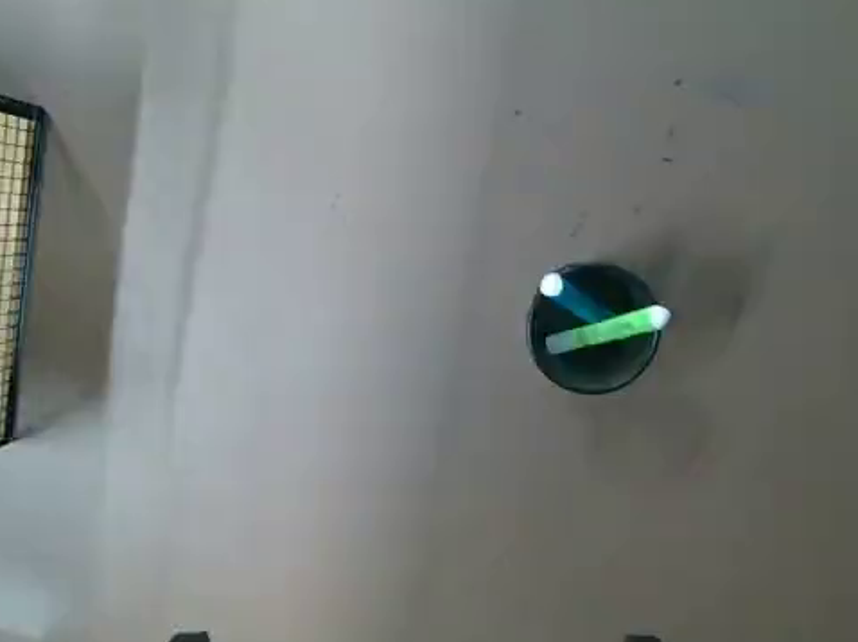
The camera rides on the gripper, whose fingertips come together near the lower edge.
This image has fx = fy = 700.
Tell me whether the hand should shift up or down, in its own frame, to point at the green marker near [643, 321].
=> Up.
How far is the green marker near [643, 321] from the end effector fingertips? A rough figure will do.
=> 34 cm.
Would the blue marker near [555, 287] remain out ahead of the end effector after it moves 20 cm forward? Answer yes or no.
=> Yes.
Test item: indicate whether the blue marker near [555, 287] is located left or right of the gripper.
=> Right.
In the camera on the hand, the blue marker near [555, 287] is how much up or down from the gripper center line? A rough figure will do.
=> Up by 9 cm.
